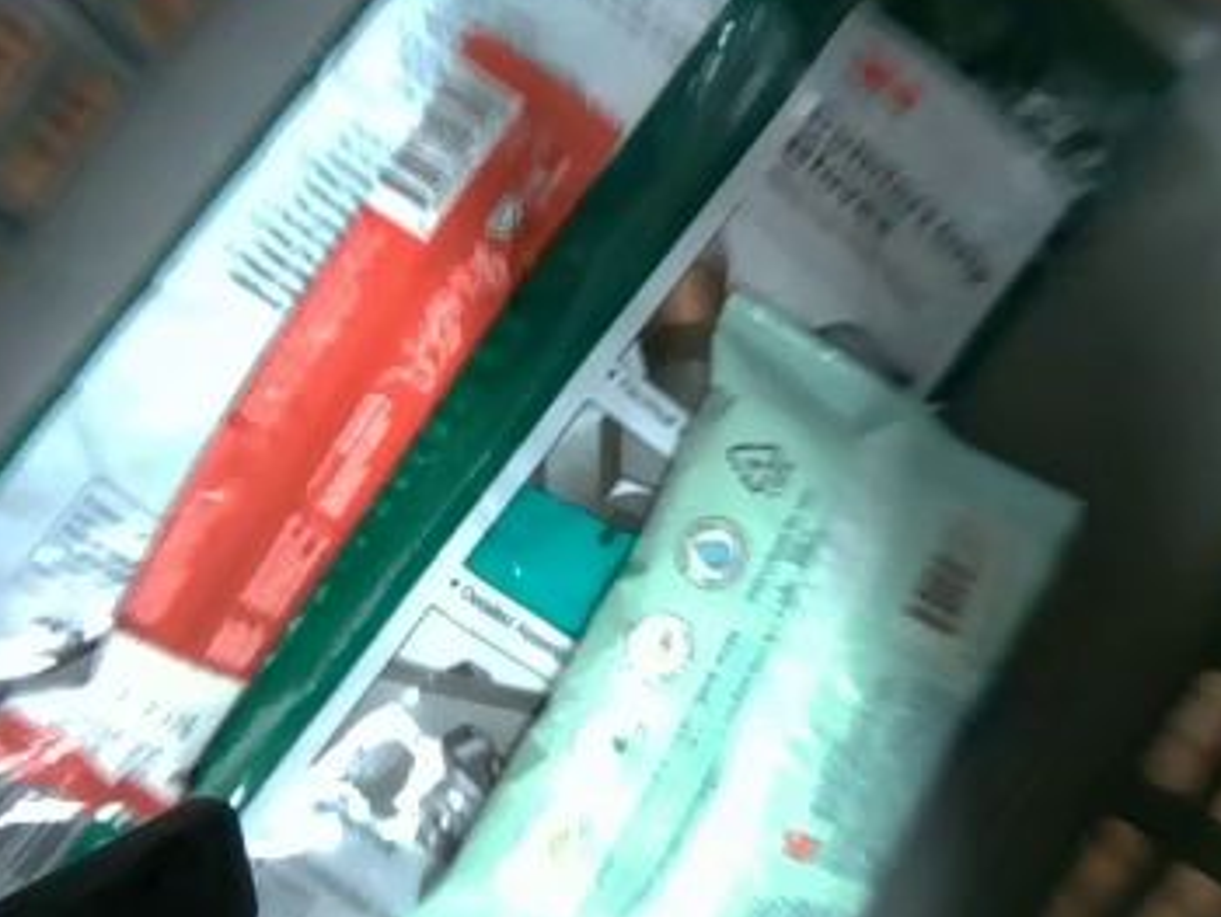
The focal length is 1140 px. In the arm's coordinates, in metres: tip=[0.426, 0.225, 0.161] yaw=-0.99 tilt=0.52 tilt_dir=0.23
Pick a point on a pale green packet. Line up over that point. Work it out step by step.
Pale green packet: at (811, 615)
Where the gripper would land: (636, 666)
Offset right in the picture: about 0.033 m
Offset up in the picture: about 0.008 m
Picture right, in the arm's axes = (cos(yaw), sin(yaw)) = (cos(-0.99), sin(-0.99)) = (0.549, -0.836)
Picture up, in the arm's axes = (-sin(yaw), cos(yaw)) = (0.836, 0.549)
Move = offset right * picture right + offset up * picture up = 0.033 * (0.549, -0.836) + 0.008 * (0.836, 0.549) = (0.025, -0.023) m
Goal = tip + move = (0.426, 0.225) + (0.025, -0.023) = (0.451, 0.202) m
Length of the move = sqrt(0.025^2 + (-0.023)^2) = 0.034 m
Lined up before moving (within 0.02 m)? 0.034 >= 0.02, so no
